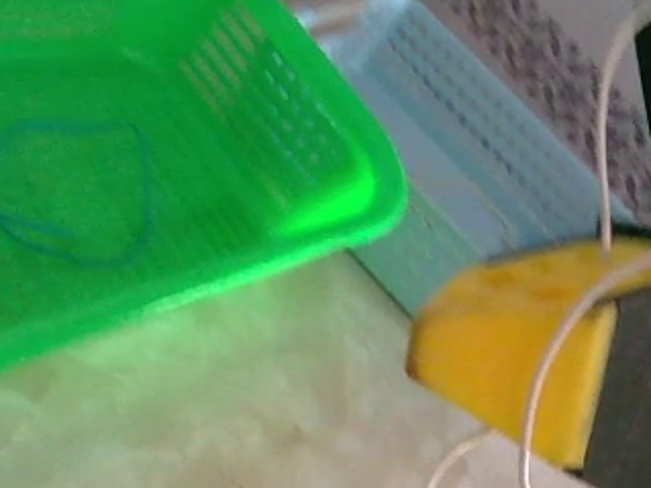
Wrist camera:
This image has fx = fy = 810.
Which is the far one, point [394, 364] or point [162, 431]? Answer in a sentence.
Depth comparison of point [394, 364] and point [162, 431]: the farther is point [394, 364].
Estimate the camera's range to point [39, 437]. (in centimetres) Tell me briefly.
The distance between the lens and point [39, 437] is 37.2cm.
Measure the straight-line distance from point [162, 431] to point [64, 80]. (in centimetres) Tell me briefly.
Measured point to point, point [162, 431] and point [64, 80] are 24.4cm apart.
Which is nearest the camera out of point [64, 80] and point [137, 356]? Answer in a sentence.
When point [64, 80] and point [137, 356] are compared by distance to the camera, the closer is point [137, 356].
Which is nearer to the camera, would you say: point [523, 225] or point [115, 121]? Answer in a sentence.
Between point [523, 225] and point [115, 121], the one more in the foreground is point [115, 121].
